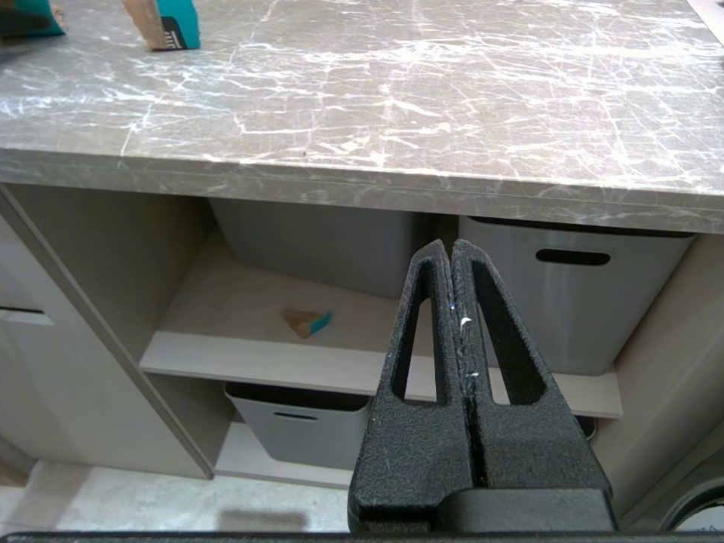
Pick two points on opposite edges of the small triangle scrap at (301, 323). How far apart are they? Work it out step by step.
Physical size ≈ 6.5 cm
Edges: (285, 321), (324, 326)
Size in pixels = √((324 - 285)² + (326 - 321)²) = 39 px
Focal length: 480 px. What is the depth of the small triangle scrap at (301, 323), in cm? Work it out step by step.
Depth = focal length × physical size / size in pixels = 480 × 6.5 / 39 = 80.0 cm
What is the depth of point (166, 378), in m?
0.802
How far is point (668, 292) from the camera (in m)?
0.566
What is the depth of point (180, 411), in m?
0.860
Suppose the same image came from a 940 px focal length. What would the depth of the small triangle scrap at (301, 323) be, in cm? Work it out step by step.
Depth = focal length × physical size / size in pixels = 940 × 6.5 / 39 = 156.7 cm
